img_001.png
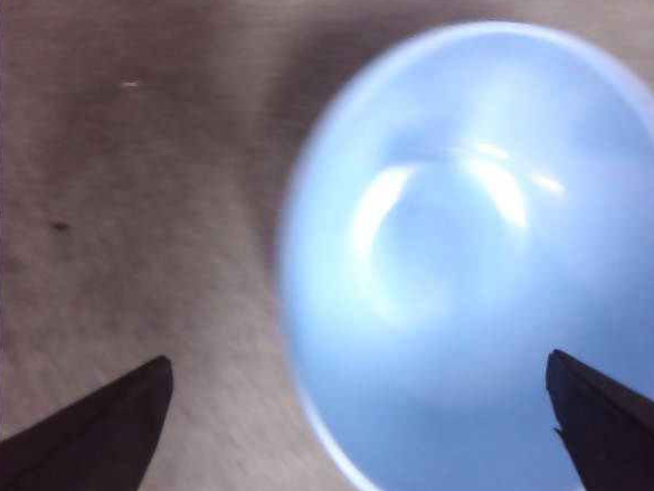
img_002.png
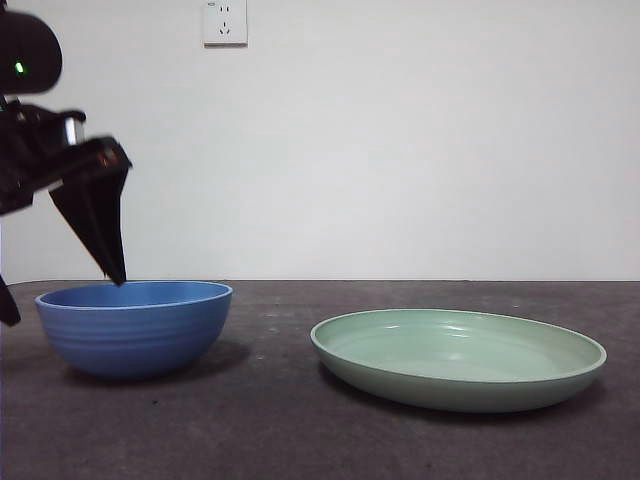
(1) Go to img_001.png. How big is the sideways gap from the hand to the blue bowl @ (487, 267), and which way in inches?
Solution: Measured sideways from the fingers, the position of the blue bowl @ (487, 267) is 1.9 inches to the right.
